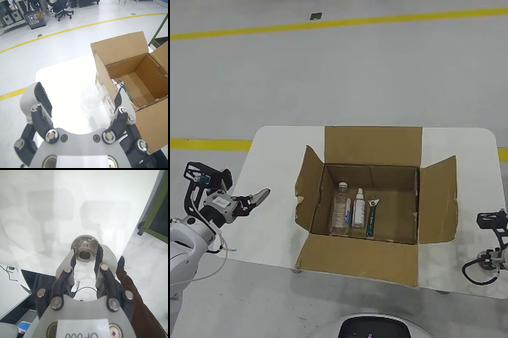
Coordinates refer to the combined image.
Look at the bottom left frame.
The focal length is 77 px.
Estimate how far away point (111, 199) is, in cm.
10.1
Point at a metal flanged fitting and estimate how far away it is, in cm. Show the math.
Pixel: (84, 246)
Endpoints: (81, 261), (87, 235)
Size in pixels = √((87 - 81)² + (261 - 235)²) = 27 px
Real size ≈ 5.0 cm
Depth = focal length · real size / size in pixels = 77 · 5.0 / 27 = 14.3 cm
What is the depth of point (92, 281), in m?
0.198
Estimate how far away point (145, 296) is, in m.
1.218
